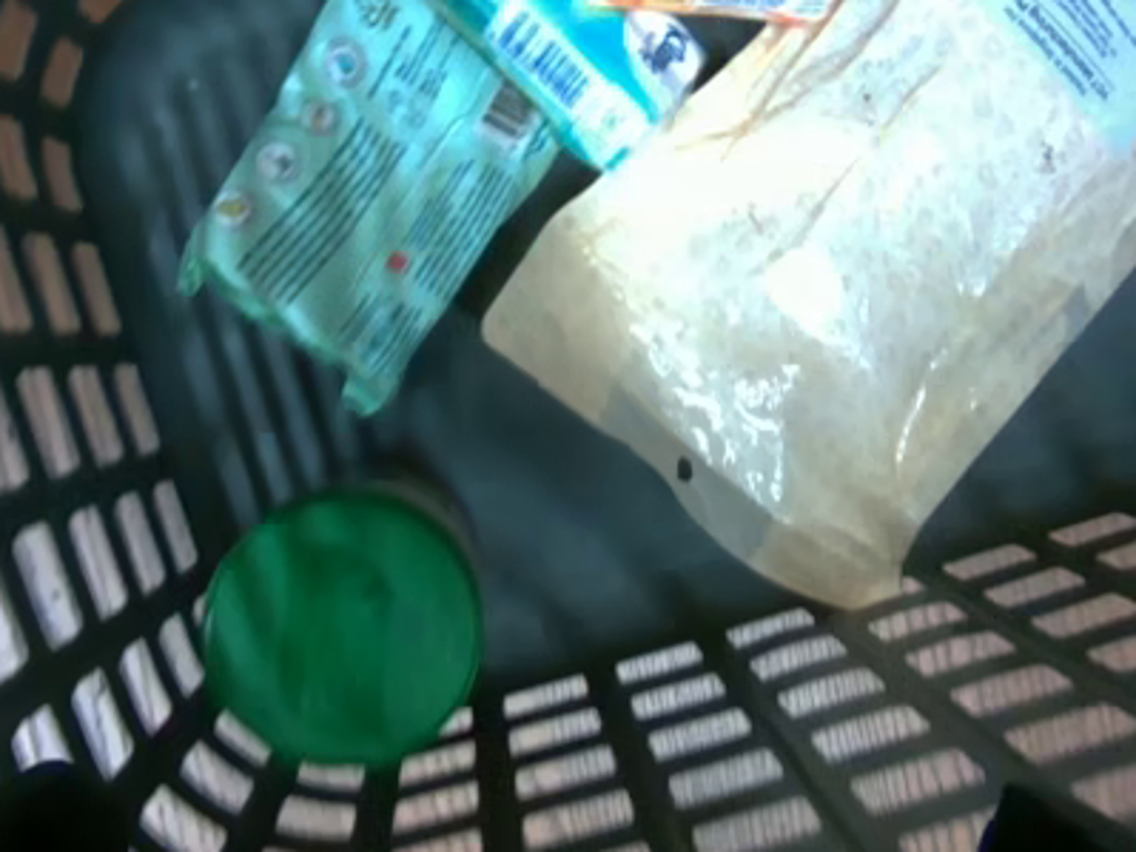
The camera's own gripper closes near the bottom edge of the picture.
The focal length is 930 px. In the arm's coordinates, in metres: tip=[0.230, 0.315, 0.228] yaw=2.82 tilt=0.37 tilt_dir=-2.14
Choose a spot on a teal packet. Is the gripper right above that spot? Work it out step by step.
Teal packet: at (402, 149)
Spot straight below the gripper: (485, 581)
Offset right in the picture ≈ -0.022 m
Offset up in the picture ≈ 0.115 m
Picture right, in the arm's axes = (cos(yaw), sin(yaw)) = (cos(2.82), sin(2.82)) = (-0.949, 0.316)
Picture up, in the arm's axes = (-sin(yaw), cos(yaw)) = (-0.316, -0.949)
Move = offset right × picture right + offset up × picture up = -0.022 × (-0.949, 0.316) + 0.115 × (-0.316, -0.949) = (-0.015, -0.116) m
Goal = tip + move = (0.230, 0.315) + (-0.015, -0.116) = (0.215, 0.199) m
Distance to move = √((-0.015)² + (-0.116)²) = 0.117 m
Lined up (within 0.02 m)? 0.117 ≥ 0.02, so no
